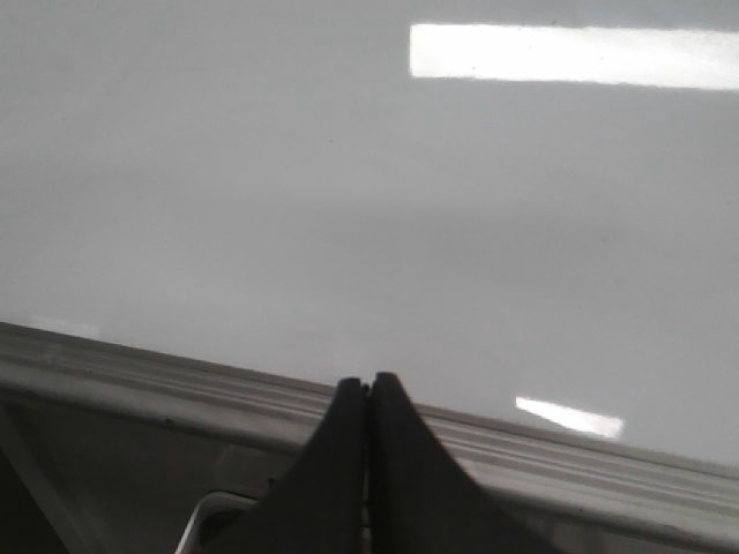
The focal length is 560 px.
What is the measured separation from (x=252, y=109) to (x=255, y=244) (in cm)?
4.5

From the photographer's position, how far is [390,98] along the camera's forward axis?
18.0 cm

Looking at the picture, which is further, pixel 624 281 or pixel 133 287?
pixel 133 287

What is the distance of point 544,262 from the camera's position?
0.551ft

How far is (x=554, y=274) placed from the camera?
0.548 feet

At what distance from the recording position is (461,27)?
0.589ft

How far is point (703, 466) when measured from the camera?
154 mm

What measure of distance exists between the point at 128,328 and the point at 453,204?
11.1 cm

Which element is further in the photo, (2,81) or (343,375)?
(2,81)

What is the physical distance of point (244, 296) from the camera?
18.1 centimetres

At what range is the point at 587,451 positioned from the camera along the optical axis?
0.506 ft

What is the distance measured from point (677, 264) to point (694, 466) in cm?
5.5

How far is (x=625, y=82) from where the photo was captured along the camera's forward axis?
17.1cm

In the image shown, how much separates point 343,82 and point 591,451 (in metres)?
0.133

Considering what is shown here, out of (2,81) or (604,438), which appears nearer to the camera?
(604,438)

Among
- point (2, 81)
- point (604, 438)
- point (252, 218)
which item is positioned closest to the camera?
point (604, 438)

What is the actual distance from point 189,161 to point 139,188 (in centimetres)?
2.0

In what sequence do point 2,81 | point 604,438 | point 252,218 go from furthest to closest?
point 2,81, point 252,218, point 604,438

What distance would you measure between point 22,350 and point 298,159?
0.111 m

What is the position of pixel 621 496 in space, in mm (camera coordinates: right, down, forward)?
(64, 60, 148)

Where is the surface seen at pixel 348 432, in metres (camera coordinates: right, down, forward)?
(-0.004, 0.026, 0.089)

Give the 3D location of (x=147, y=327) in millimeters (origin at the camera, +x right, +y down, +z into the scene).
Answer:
(-73, 20, 183)

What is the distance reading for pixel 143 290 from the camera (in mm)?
186
